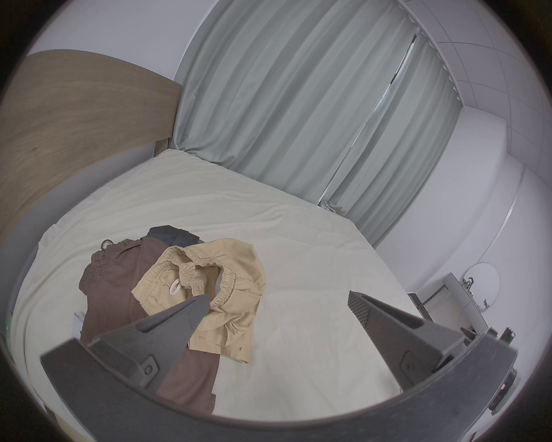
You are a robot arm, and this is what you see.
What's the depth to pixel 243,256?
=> around 37.8 cm
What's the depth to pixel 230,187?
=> around 87.5 cm
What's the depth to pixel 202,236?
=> around 47.4 cm
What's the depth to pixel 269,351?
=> around 28.7 cm
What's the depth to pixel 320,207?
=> around 148.8 cm
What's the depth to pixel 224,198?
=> around 74.5 cm
